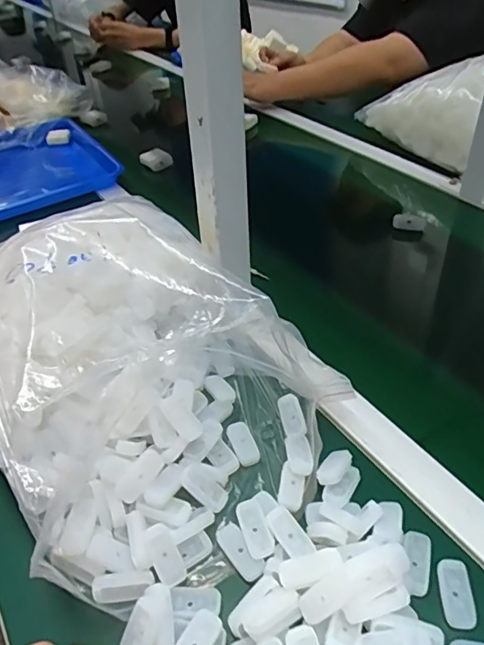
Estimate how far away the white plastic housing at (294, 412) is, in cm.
46.4
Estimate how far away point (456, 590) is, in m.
0.344
